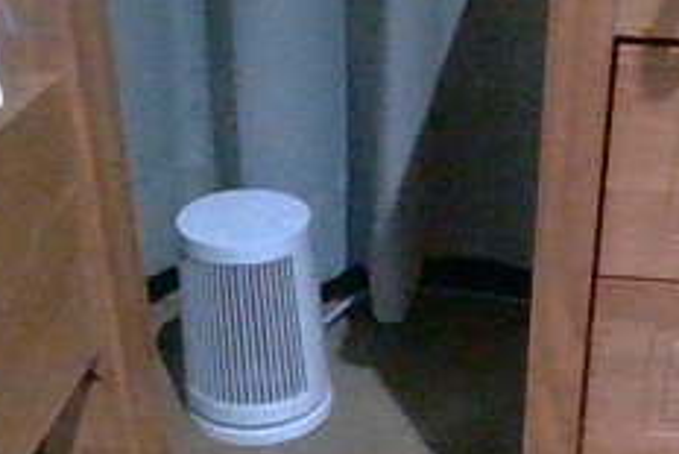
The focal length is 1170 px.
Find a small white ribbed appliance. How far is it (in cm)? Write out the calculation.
Location: (259, 388)
Edge pixels: (248, 190), (261, 445)
Span in pixels = √((261 - 248)² + (445 - 190)²) = 255 px
Actual span ≈ 21.8 cm
Depth = focal length · actual span / span in pixels = 1170 · 21.8 / 255 = 100.0 cm
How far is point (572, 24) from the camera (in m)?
0.658
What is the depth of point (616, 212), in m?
0.721
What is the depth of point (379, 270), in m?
1.122
